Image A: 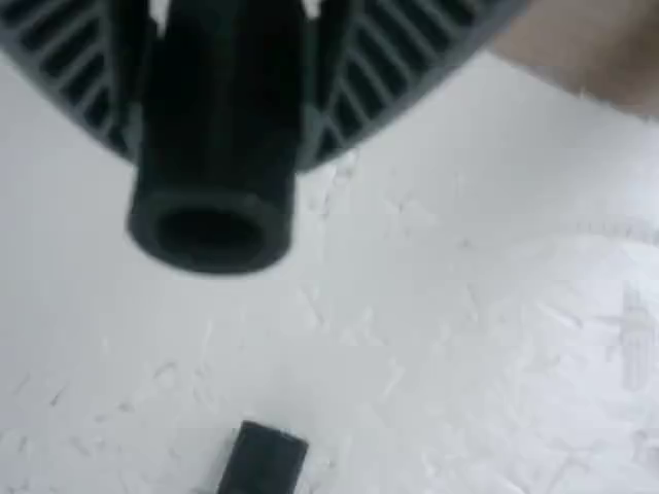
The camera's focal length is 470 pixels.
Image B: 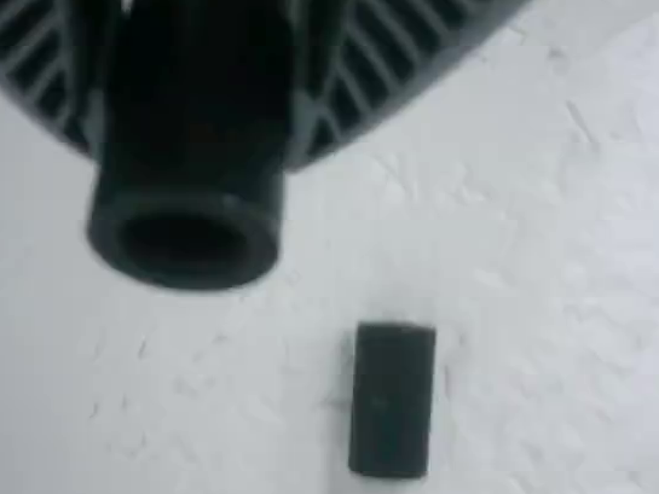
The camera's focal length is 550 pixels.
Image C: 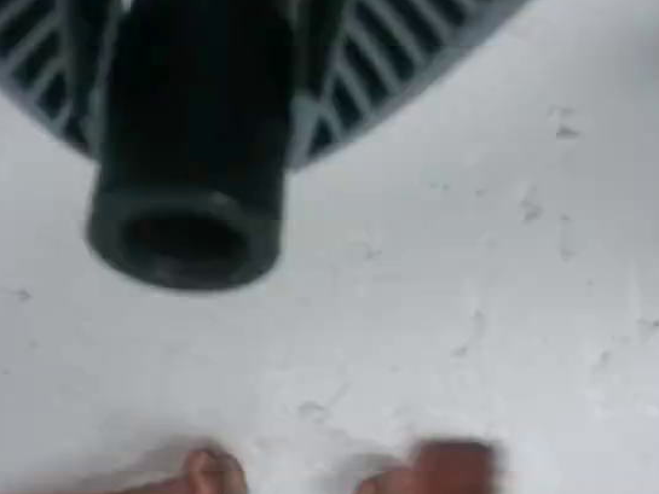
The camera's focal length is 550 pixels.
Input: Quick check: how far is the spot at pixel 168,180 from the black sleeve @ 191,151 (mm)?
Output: 4
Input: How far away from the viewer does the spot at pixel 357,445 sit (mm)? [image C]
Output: 208
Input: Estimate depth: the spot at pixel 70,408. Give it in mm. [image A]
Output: 274
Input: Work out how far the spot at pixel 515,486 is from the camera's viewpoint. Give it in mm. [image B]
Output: 248
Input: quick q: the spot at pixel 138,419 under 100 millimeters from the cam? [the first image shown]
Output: no
